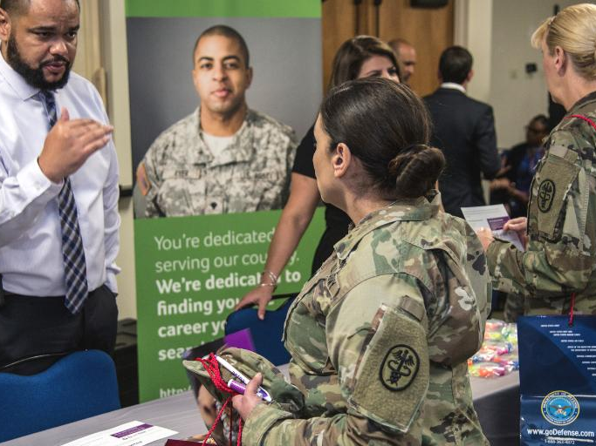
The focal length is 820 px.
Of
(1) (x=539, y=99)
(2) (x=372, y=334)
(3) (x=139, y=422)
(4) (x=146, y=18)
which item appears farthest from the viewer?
(1) (x=539, y=99)

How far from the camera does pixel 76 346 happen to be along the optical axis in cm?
243

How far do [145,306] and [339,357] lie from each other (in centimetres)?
211

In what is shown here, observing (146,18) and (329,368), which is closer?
(329,368)

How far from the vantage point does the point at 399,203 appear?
1.37 metres

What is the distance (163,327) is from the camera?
329 centimetres

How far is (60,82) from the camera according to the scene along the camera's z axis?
237cm

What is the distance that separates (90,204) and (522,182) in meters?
4.57

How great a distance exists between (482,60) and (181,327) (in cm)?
369

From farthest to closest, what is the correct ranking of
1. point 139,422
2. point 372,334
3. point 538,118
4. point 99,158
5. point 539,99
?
point 539,99
point 538,118
point 99,158
point 139,422
point 372,334

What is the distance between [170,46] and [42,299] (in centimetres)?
125

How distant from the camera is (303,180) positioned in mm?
2875

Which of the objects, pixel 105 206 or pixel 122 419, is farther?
pixel 105 206

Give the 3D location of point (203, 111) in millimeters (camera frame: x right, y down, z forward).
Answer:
(-374, -444, 3257)

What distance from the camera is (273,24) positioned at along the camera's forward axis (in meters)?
3.36

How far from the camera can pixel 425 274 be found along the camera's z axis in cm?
128

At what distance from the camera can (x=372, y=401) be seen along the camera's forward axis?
1.23 metres

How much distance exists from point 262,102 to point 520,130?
529cm

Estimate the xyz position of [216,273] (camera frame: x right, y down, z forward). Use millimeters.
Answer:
(-333, 206, 3372)

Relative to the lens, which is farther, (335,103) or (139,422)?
(139,422)

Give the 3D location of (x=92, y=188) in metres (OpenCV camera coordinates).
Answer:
(-0.62, -0.10, 2.47)

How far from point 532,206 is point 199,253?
1.49 meters

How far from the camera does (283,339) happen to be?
4.70 feet
